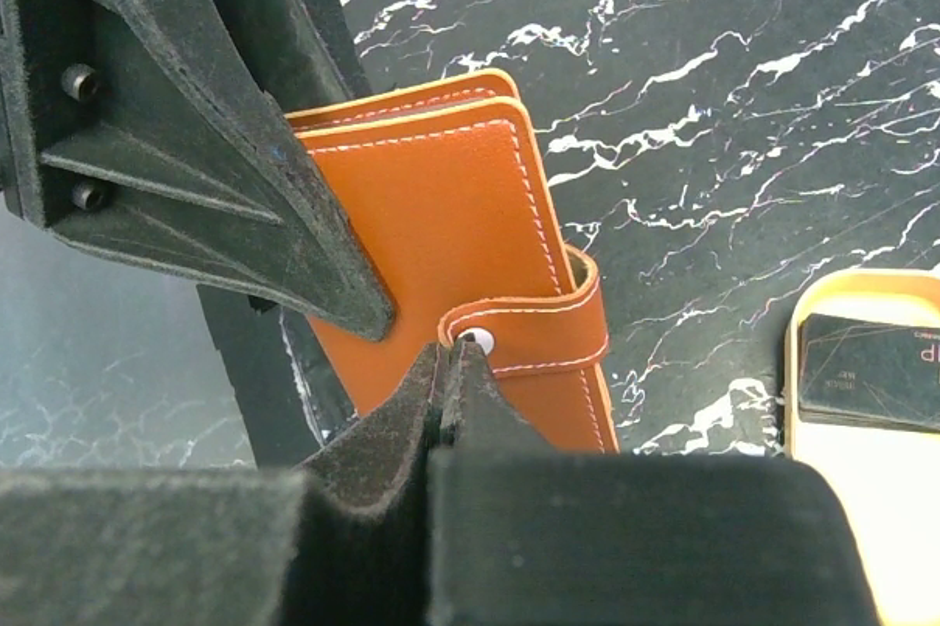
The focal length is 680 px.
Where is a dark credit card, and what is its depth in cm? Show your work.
Pixel: (884, 372)
Edge pixels: (881, 428), (890, 325)
Span in pixels = sqrt((890 - 881)^2 + (428 - 325)^2) = 103 px
Physical span: about 5.7 cm
Depth = focal length * physical span / span in pixels = 680 * 5.7 / 103 = 37.6 cm
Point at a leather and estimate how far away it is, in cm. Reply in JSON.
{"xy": [423, 153], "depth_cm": 13.0}
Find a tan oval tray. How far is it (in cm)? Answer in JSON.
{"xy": [922, 483], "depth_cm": 37.0}
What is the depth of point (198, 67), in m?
0.117
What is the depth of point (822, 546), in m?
0.031
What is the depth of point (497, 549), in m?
0.031
